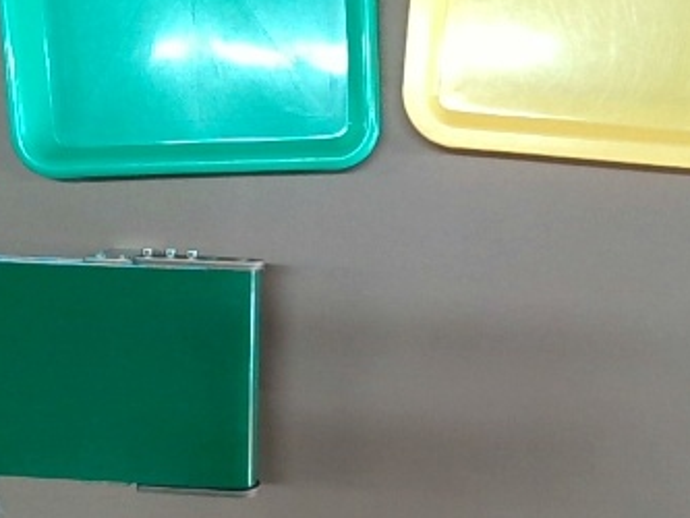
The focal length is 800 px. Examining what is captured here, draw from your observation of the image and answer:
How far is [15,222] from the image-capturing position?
0.594 m

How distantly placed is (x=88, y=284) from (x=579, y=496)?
15.28 inches

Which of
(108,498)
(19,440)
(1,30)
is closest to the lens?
(19,440)

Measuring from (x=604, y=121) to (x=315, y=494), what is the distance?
13.57 inches

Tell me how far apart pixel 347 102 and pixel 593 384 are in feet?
0.890

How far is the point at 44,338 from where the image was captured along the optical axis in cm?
52.8

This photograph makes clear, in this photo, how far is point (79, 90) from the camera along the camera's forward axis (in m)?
0.579

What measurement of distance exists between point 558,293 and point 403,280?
11.3cm

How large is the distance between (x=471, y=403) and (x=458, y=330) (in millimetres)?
56

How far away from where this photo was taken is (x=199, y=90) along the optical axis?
1.883 ft

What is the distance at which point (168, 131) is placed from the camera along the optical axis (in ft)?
1.896

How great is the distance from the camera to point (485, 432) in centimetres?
59.2

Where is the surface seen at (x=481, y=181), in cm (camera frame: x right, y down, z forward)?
(9.7, -5.4, 57.1)

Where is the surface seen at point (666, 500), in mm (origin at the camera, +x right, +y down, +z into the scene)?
(244, 184, 590)

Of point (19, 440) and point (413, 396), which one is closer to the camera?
point (19, 440)

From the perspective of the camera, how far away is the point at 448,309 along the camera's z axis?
58.3cm

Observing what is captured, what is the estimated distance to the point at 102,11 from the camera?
1.877ft

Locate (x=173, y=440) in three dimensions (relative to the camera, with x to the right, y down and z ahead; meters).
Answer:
(-0.115, 0.122, 0.533)

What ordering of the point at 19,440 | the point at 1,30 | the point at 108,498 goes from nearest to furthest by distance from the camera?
the point at 19,440 < the point at 1,30 < the point at 108,498

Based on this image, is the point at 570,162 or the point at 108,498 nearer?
the point at 570,162

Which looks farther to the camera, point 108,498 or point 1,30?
point 108,498

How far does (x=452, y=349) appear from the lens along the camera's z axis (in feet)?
1.924

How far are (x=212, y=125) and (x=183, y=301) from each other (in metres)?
0.133
